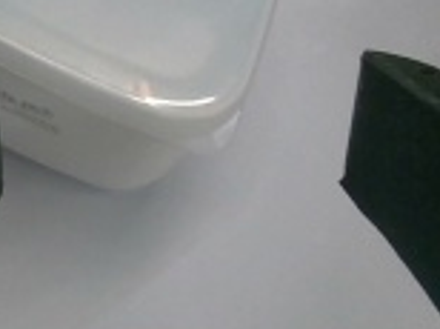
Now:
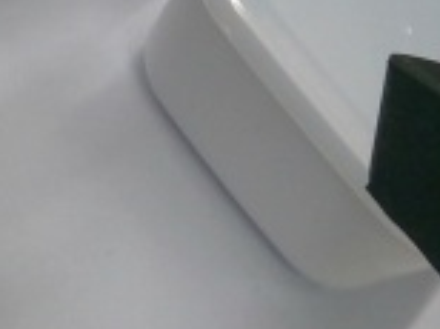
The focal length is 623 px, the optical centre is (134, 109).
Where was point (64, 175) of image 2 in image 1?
hidden
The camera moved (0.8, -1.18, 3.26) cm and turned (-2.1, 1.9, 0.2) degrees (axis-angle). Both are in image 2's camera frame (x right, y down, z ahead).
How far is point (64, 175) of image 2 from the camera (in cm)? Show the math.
Match in image 1: hidden, so can't triangulate
Depth by eye ~ 19.6 cm
